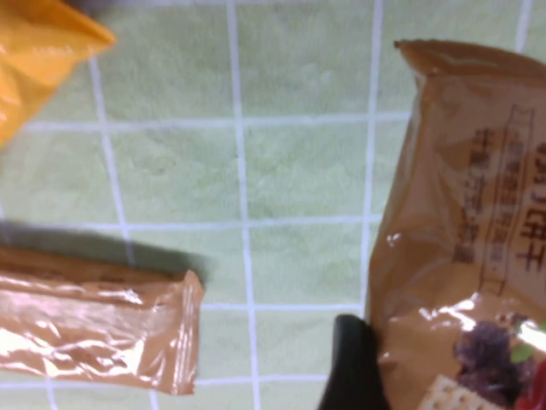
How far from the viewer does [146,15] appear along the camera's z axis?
17.5cm

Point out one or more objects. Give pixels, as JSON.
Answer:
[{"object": "packet", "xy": [461, 257]}]

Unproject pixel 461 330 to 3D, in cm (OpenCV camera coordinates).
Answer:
(3.7, 2.2, 10.2)

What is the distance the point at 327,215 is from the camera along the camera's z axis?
0.21 metres

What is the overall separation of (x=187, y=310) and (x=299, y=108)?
96 mm

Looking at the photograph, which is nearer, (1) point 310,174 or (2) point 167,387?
(1) point 310,174

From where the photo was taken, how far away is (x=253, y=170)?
198mm

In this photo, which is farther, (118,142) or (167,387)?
(167,387)

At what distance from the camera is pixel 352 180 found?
200mm

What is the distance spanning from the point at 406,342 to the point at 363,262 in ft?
0.36

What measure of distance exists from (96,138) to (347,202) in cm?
9.8

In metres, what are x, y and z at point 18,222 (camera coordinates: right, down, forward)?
(-0.100, 0.002, 0.206)

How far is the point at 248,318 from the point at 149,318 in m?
0.04

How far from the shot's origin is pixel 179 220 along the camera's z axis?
20.6 cm

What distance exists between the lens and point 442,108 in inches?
4.03

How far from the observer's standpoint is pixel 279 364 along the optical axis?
9.29 inches

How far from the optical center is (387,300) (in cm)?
10.8
